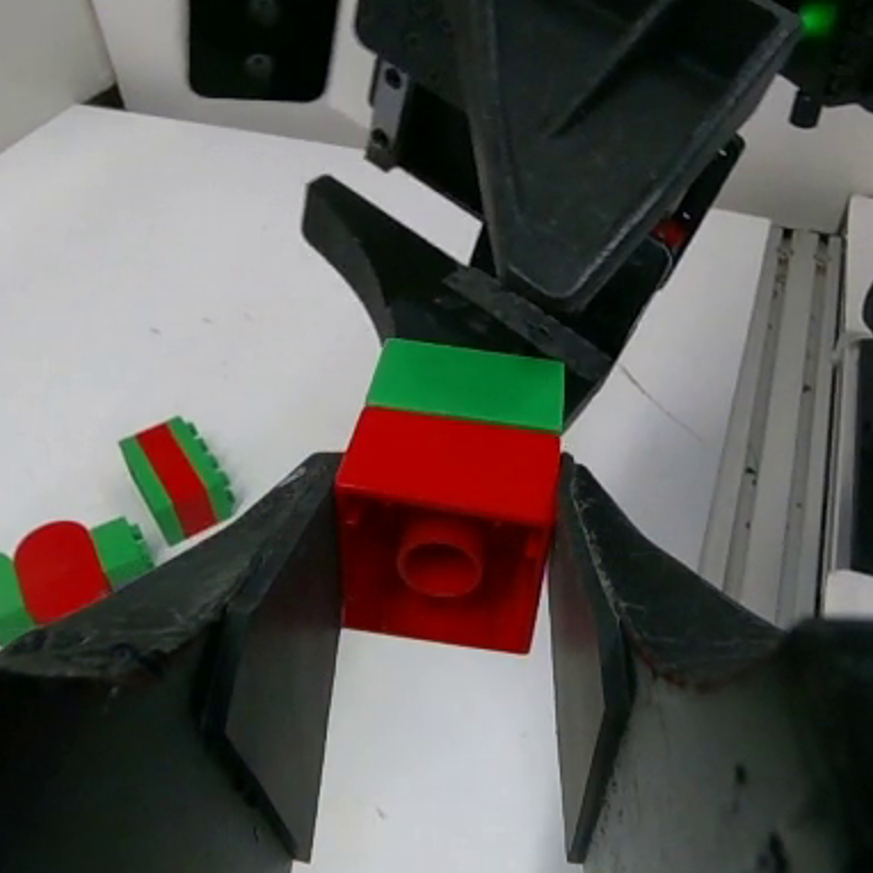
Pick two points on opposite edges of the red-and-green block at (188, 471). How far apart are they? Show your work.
Real size ≈ 4.4 cm
Opposite edges: (142, 497), (214, 458)
Size in pixels = √((214 − 142)² + (497 − 458)²) = 82 px
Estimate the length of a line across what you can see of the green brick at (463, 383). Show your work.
Real size ≈ 3.1 cm
Opposite edges: (376, 371), (562, 398)
Size in pixels = √((562 − 376)² + (398 − 371)²) = 188 px
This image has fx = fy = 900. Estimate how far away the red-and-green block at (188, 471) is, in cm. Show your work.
Depth = focal length × real size / size in pixels = 900 × 4.4 / 82 = 48.3 cm
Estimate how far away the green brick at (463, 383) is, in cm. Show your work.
Depth = focal length × real size / size in pixels = 900 × 3.1 / 188 = 14.8 cm
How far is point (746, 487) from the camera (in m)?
0.541
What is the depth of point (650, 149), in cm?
15.7
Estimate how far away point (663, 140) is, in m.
0.159
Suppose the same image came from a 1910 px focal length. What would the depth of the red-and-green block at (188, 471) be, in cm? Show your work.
Depth = focal length × real size / size in pixels = 1910 × 4.4 / 82 = 102.5 cm
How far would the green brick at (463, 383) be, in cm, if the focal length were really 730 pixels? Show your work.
Depth = focal length × real size / size in pixels = 730 × 3.1 / 188 = 12.0 cm
